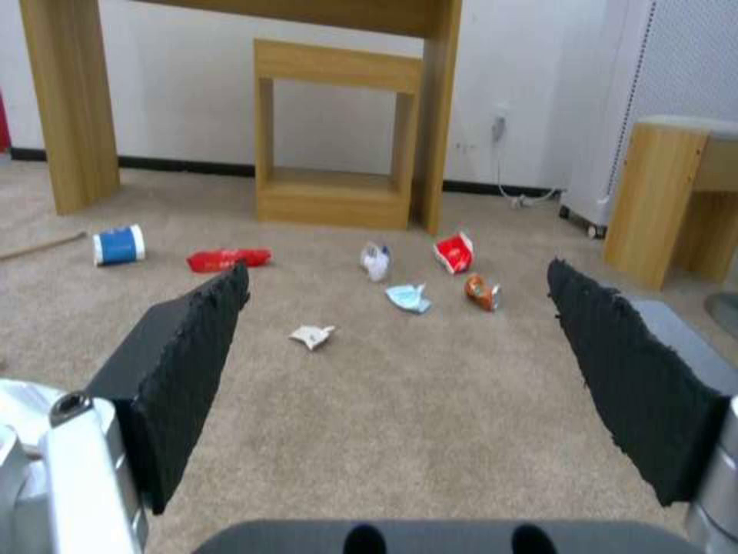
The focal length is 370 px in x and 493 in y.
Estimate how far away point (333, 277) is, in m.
1.06
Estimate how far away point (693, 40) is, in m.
1.38
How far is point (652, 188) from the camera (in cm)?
121.0
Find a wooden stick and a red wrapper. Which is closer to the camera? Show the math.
Wooden stick: pixel (83, 233), depth ~ 112.1 cm
Red wrapper: pixel (216, 260), depth ~ 101.6 cm
Compare the depths: 101.6 < 112.1
Closer: red wrapper
